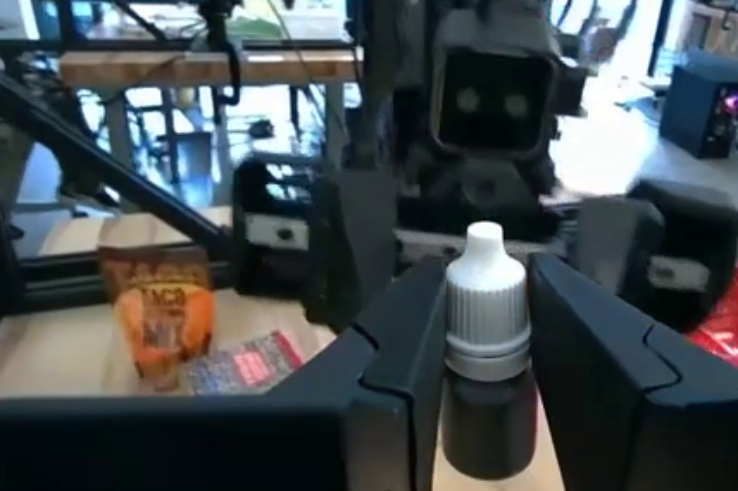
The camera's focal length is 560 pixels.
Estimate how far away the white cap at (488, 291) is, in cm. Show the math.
True size ≈ 2.7 cm
Endpoints: (488, 223), (488, 381)
Size in pixels = 381 - 223 = 158 px
Distance = focal length * true size / size in pixels = 560 * 2.7 / 158 = 9.6 cm
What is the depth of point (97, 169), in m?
0.491
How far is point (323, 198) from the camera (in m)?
0.188
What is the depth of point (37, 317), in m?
0.518
